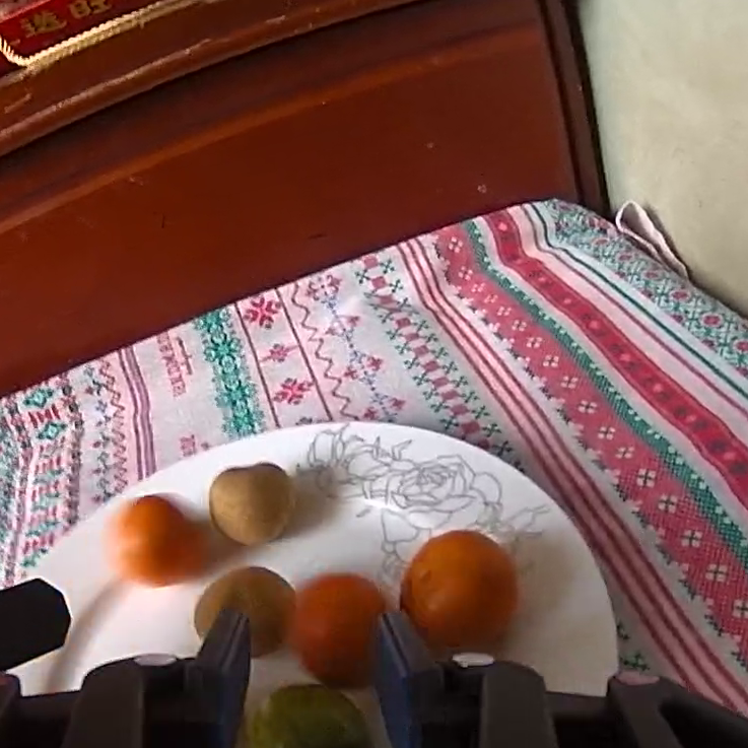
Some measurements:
[request] Imagine sliding the blurred orange at (155, 541) to where the white plate at (529, 498) is: how far left/right, up/down and forward/back does it go, by the camera's axes? [millimeters] Positive means right and down and forward.
[reply] (116, -15, -17)
[request] If the robot picked up the white plate at (529, 498), which horizontal direction would it need to carry it to reach the brown fruit at (252, 505)?
[reply] left
[request] From what you can see, is the brown fruit at (252, 505) narrow enough to fit between fingers opened to 14 millimetres? Yes or no?
[reply] No
